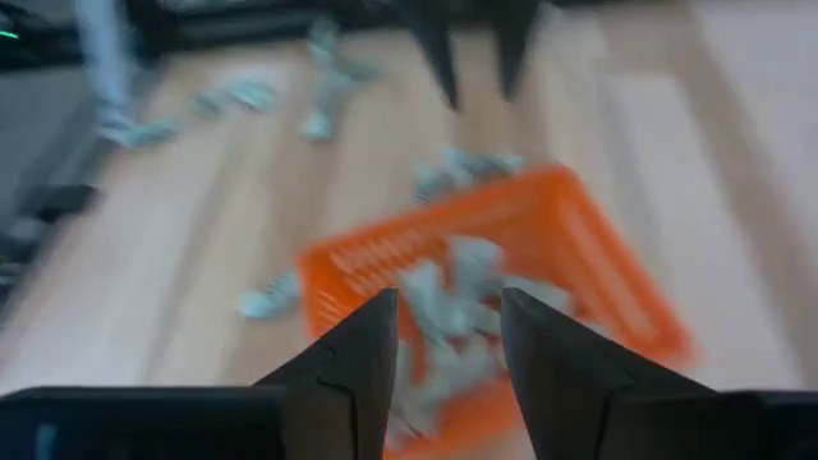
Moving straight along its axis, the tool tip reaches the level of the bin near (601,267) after 9.2 centimeters.
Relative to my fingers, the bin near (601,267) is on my right.
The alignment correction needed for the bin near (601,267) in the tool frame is 8.4 centimeters right and 3.3 centimeters down.
